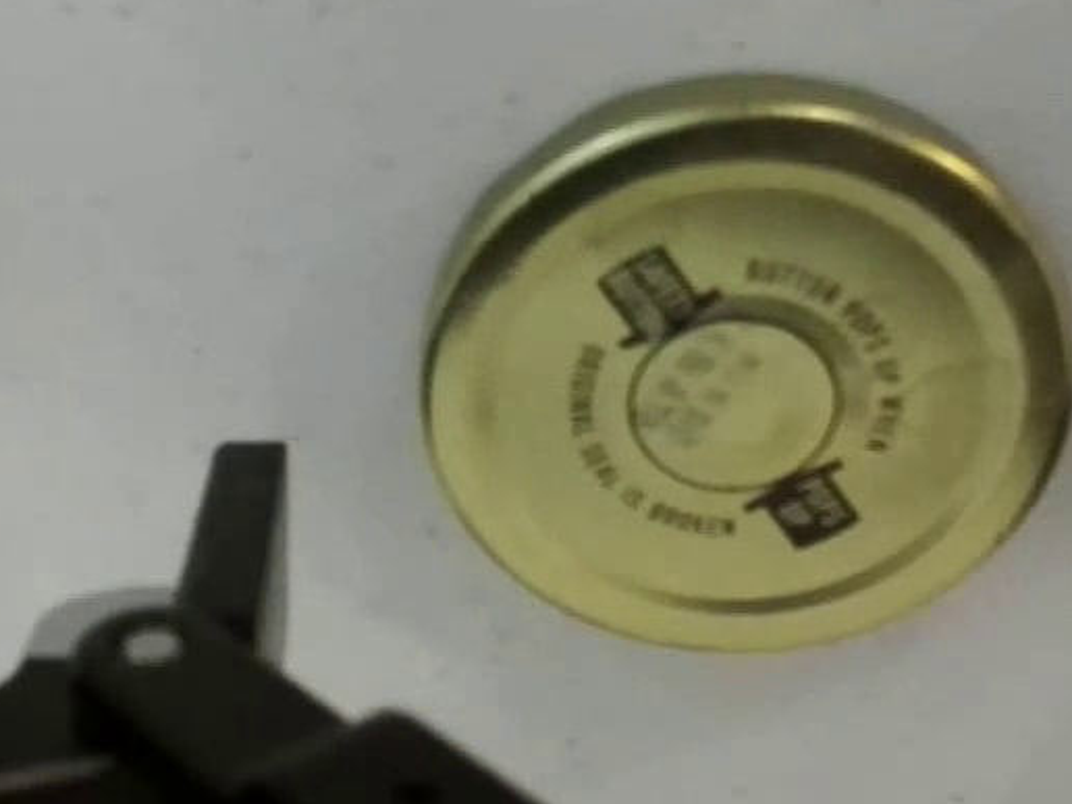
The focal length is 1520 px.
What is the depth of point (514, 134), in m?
0.155
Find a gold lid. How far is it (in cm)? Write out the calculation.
Location: (751, 347)
Edges: (426, 362), (1068, 362)
Size in the image = 1068 - 426 = 642 px
True size ≈ 6.4 cm
Depth = focal length × true size / size in the image = 1520 × 6.4 / 642 = 15.2 cm
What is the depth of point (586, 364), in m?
0.157
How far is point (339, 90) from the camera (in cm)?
15.5
